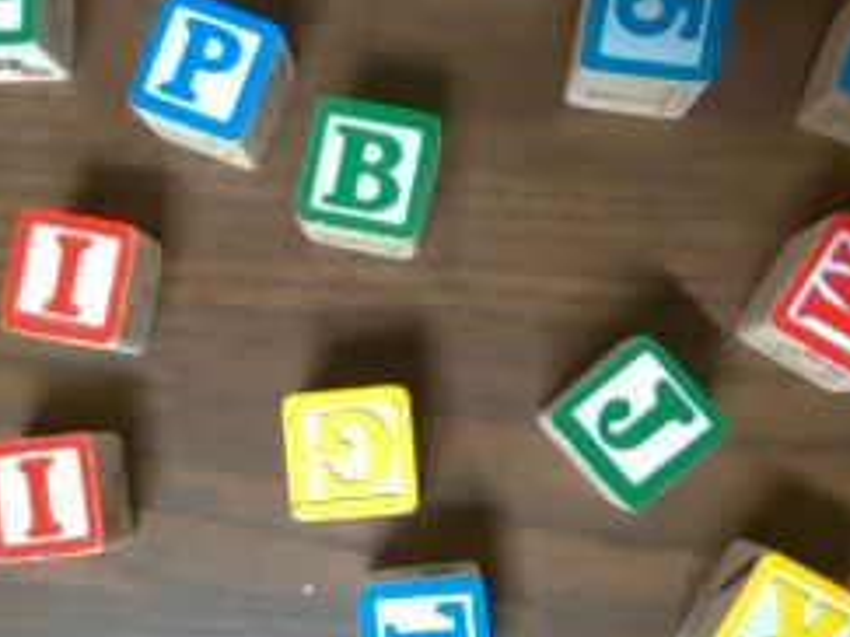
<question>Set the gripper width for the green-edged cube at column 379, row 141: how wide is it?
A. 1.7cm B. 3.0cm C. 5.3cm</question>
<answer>B</answer>
